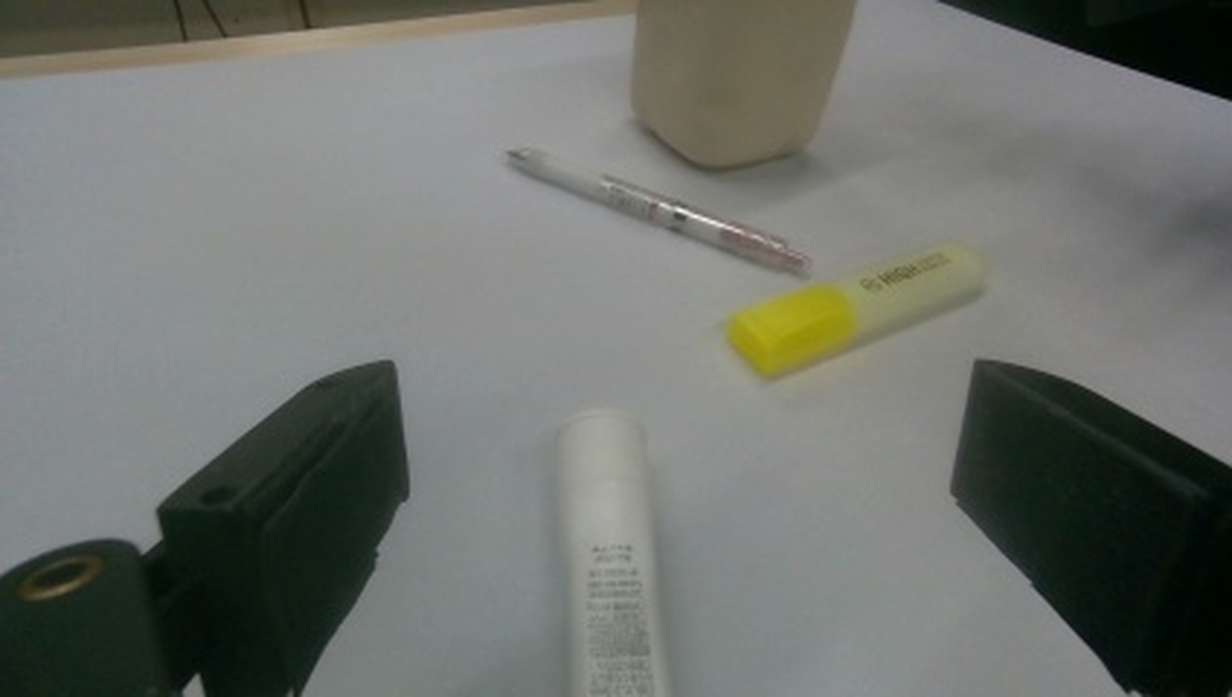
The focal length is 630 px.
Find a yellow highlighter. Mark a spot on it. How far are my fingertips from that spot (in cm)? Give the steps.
Where the fingertips would meet: pixel (670, 390), depth ≈ 11.4 cm
Yellow highlighter: pixel (797, 326), depth ≈ 21.3 cm
Forward = object depth - fingertip depth = 21.3 - 11.4 = 9.9 cm
Right of the fingertips ≈ 5.1 cm
Down from the fingertips ≈ -1.5 cm
Straight-line distance = √(forward² + right² + down²) = √(9.9² + 5.1² + (-1.5)²) = 11.2 cm
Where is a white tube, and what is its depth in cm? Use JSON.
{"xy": [617, 660], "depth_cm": 12.3}
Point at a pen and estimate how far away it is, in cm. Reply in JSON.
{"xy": [742, 239], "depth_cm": 25.8}
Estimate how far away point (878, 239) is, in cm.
28.1
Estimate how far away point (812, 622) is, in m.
0.15
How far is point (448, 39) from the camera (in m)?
0.41
